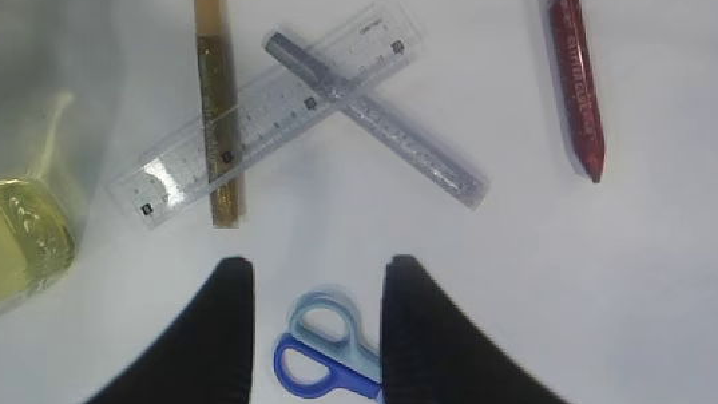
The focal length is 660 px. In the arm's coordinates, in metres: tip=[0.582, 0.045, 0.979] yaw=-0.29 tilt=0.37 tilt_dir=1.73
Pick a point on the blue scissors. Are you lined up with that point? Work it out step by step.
Blue scissors: pixel (325, 347)
Going straight down, the gripper lands at: (381, 179)
Offset right in the image ≈ -0.027 m
Offset up in the image ≈ -0.085 m
Image right, in the arm's axes = (cos(yaw), sin(yaw)) = (cos(-0.29), sin(-0.29)) = (0.958, -0.286)
Image up, in the arm's axes = (-sin(yaw), cos(yaw)) = (0.286, 0.958)
Move = offset right * image right + offset up * image up = -0.027 * (0.958, -0.286) + (-0.085) * (0.286, 0.958) = (-0.050, -0.074) m
Target = tip + move = (0.582, 0.045) + (-0.050, -0.074) = (0.532, -0.029) m
Distance to move = sqrt((-0.050)^2 + (-0.074)^2) = 0.089 m
Lined up (within 0.02 m)? 0.089 >= 0.02, so no
